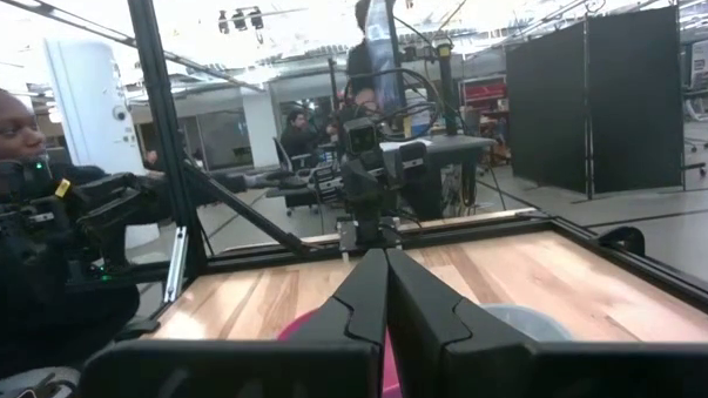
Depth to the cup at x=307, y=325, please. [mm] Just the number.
62
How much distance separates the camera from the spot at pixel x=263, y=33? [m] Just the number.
4.618
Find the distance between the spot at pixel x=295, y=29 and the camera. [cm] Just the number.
461.7
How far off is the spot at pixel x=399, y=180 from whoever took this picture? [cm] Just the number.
60.1
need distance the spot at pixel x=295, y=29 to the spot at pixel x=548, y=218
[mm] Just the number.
4510
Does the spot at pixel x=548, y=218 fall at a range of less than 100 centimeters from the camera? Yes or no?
Yes
